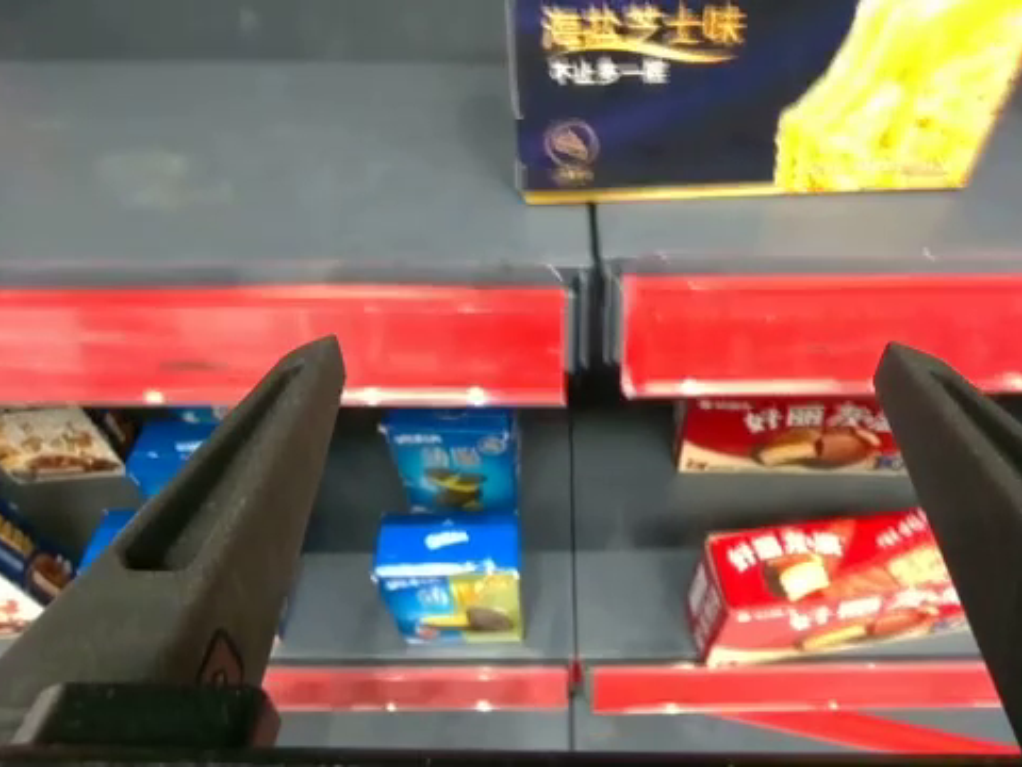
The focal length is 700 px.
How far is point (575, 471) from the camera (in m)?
0.652
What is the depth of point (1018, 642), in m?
0.085
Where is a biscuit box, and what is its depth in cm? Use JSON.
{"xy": [812, 586], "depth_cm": 46.9}
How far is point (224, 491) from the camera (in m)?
0.088
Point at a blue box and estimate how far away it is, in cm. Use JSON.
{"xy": [452, 446], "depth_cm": 54.6}
